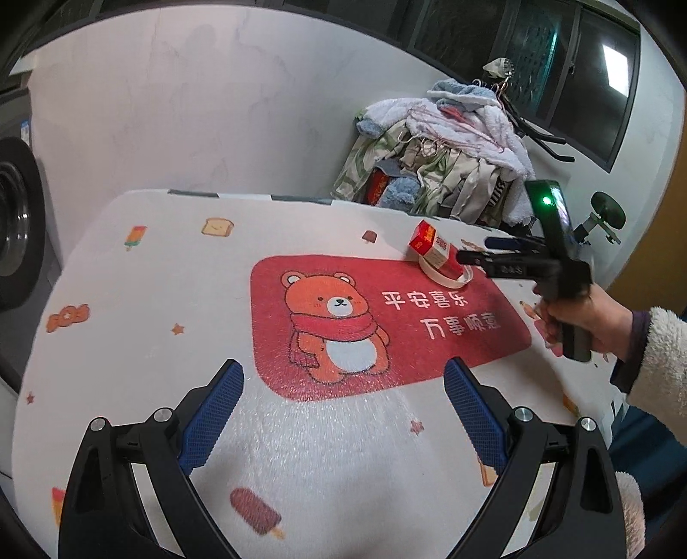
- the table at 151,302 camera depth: 205 mm
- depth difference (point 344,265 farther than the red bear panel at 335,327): 77 mm
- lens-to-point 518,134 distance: 795 mm
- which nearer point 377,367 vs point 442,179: point 377,367
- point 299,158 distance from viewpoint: 1003 mm
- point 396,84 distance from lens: 924 mm
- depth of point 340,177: 1134 mm
